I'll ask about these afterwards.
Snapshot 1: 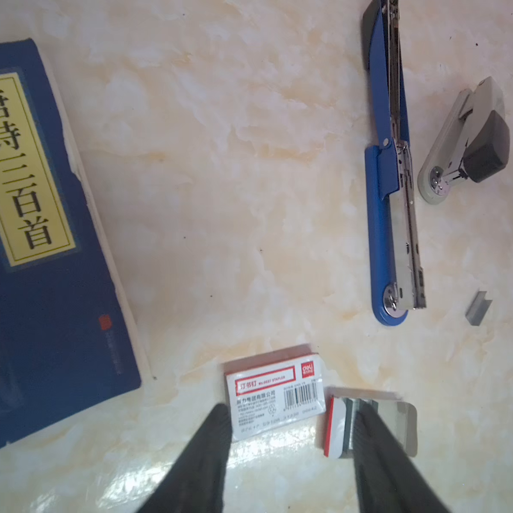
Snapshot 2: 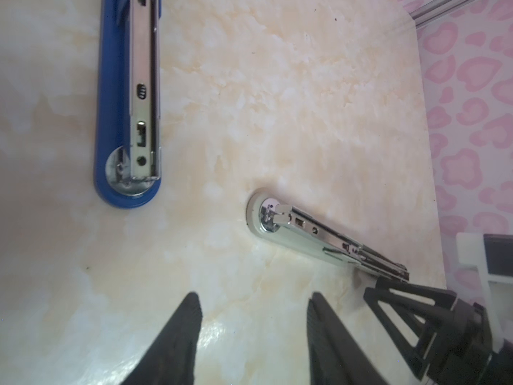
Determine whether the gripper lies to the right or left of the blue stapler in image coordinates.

Right

